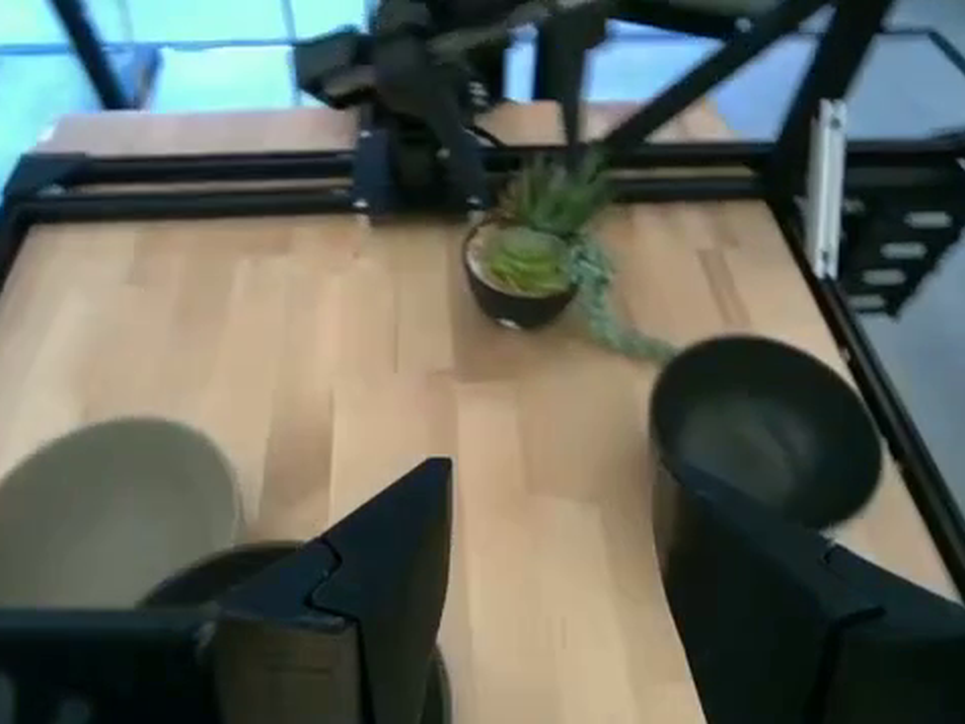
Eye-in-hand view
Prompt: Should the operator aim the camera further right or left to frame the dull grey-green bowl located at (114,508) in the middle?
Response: left

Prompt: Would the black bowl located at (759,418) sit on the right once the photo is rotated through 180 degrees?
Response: no

